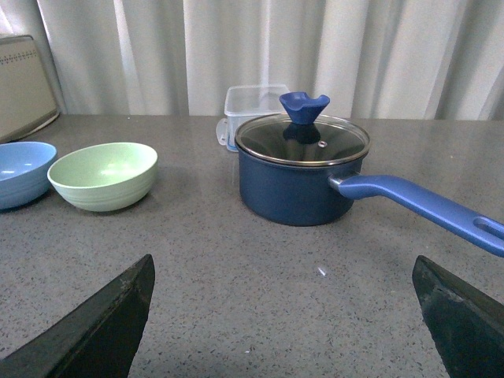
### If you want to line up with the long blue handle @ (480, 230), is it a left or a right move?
right

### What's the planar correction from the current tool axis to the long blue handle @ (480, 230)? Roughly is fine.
right by 16 centimeters; down by 7 centimeters

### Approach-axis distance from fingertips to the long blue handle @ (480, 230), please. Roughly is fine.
about 11 centimeters

